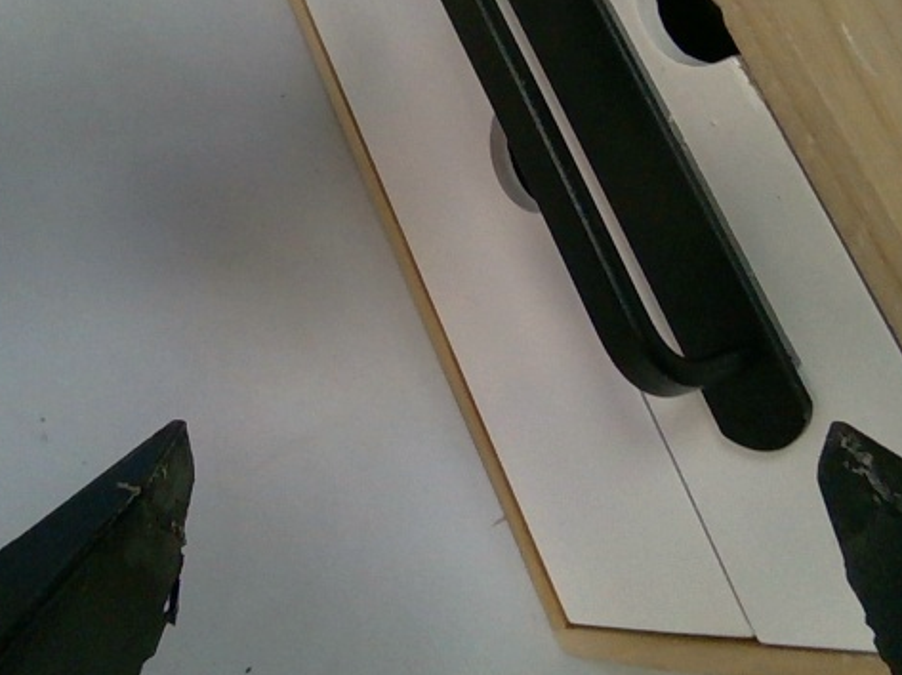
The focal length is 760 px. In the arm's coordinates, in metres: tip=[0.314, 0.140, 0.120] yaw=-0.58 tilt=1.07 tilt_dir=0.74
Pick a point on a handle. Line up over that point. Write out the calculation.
Handle: pixel (737, 357)
Where the gripper would land: (207, 585)
Gap right in the picture ≈ 0.086 m
Gap up in the picture ≈ 0.040 m
Picture right, in the arm's axes = (cos(yaw), sin(yaw)) = (cos(-0.58), sin(-0.58)) = (0.836, -0.548)
Picture up, in the arm's axes = (-sin(yaw), cos(yaw)) = (0.548, 0.836)
Move = gap right × picture right + gap up × picture up = 0.086 × (0.836, -0.548) + 0.040 × (0.548, 0.836) = (0.094, -0.014) m
Target = tip + move = (0.314, 0.140) + (0.094, -0.014) = (0.408, 0.126) m
Length of the move = √(0.094² + (-0.014)²) = 0.095 m
Lined up already (within 0.02 m)? 0.095 ≥ 0.02, so no
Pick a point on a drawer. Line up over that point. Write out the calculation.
Drawer: pixel (655, 525)
Where the gripper would land: (207, 585)
Gap right in the picture ≈ 0.116 m
Gap up in the picture ≈ 0.014 m
Picture right, in the arm's axes = (cos(yaw), sin(yaw)) = (cos(-0.58), sin(-0.58)) = (0.836, -0.548)
Picture up, in the arm's axes = (-sin(yaw), cos(yaw)) = (0.548, 0.836)
Move = gap right × picture right + gap up × picture up = 0.116 × (0.836, -0.548) + 0.014 × (0.548, 0.836) = (0.105, -0.052) m
Target = tip + move = (0.314, 0.140) + (0.105, -0.052) = (0.419, 0.088) m
Length of the move = √(0.105² + (-0.052)²) = 0.117 m
Lined up already (within 0.02 m)? 0.117 ≥ 0.02, so no
